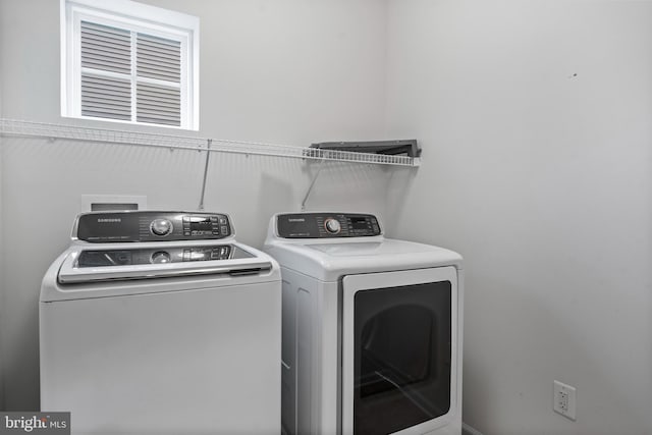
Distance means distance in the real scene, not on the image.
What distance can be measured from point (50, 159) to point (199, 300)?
1056mm

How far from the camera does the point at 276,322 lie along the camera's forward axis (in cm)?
111

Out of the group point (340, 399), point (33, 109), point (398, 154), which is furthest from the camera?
point (398, 154)

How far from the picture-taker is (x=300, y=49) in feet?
6.61

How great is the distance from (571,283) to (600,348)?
0.25 metres

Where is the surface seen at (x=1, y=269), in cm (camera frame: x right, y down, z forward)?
(-133, 21, 136)

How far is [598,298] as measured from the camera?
1.27 metres

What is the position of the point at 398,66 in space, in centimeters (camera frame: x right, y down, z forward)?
(48, -100, 221)

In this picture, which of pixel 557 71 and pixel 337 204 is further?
pixel 337 204

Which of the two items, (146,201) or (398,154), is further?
(398,154)

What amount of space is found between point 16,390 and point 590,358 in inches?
91.9

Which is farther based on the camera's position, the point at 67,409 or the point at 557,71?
the point at 557,71

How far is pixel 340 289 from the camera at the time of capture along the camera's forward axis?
1.18m

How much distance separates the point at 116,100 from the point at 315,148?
1.07 meters

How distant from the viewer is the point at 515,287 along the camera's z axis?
1.54m

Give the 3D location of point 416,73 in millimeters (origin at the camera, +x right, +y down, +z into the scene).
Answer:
(559, -891, 2070)

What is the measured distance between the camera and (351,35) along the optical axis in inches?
86.4

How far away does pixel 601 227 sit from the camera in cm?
126

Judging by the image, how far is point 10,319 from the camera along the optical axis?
1389 millimetres

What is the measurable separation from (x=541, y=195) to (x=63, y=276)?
5.66ft

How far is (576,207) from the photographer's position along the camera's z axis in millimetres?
1330

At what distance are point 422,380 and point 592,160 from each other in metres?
1.10

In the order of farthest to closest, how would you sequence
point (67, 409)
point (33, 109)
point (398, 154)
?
1. point (398, 154)
2. point (33, 109)
3. point (67, 409)
